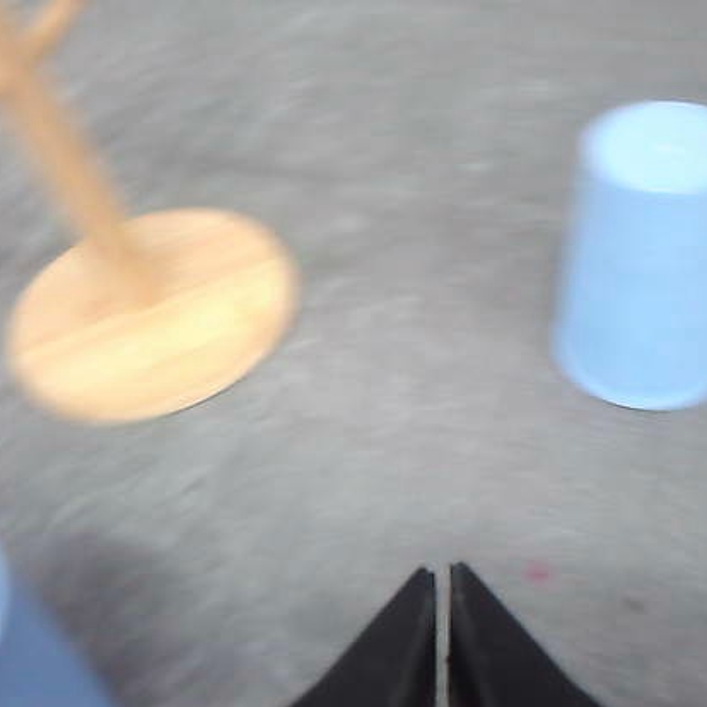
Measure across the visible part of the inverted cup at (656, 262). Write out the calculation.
Real size ≈ 12.8 cm
Opposite edges: (640, 409), (675, 100)
Size in pixels = √((675 - 640)² + (409 - 100)²) = 311 px
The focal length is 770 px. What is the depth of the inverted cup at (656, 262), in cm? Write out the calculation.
Distance = focal length × real size / size in pixels = 770 × 12.8 / 311 = 31.7 cm
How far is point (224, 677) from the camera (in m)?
0.295
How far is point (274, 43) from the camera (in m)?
0.599
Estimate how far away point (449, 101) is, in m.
0.522
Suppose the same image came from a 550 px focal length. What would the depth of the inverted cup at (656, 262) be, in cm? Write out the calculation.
Distance = focal length × real size / size in pixels = 550 × 12.8 / 311 = 22.6 cm
